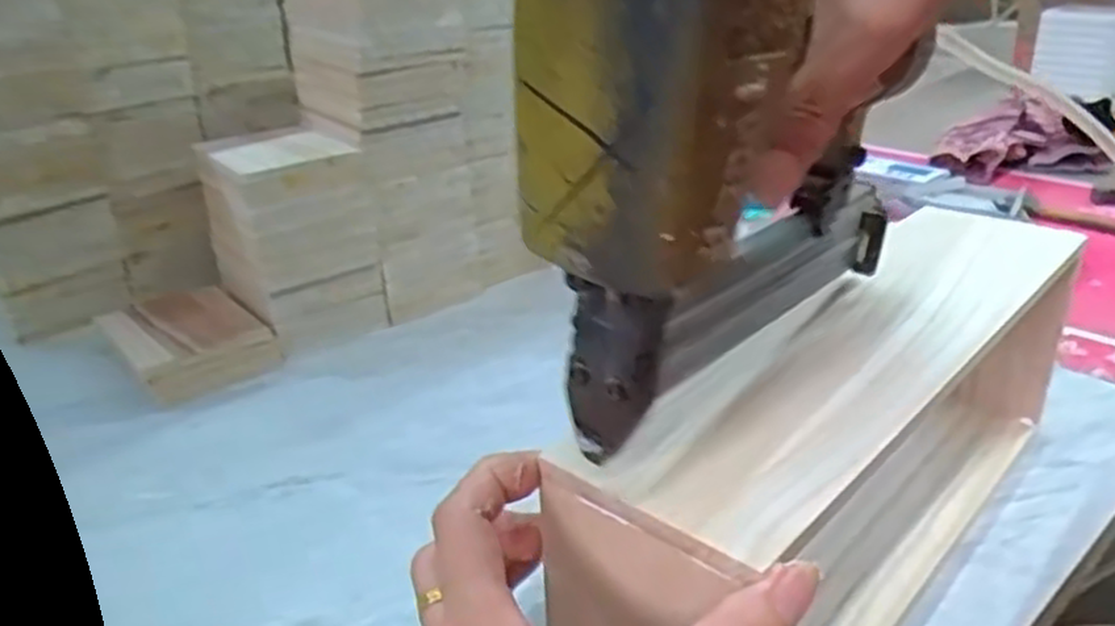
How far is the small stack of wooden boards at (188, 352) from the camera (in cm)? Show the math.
Opposite edges: (95, 319), (281, 361)
Physical size ≈ 13.8 cm
Size in pixels = √((281 - 95)² + (361 - 319)²) = 191 px
Focal length ≈ 850 px
Depth = focal length × physical size / size in pixels = 850 × 13.8 / 191 = 61.4 cm
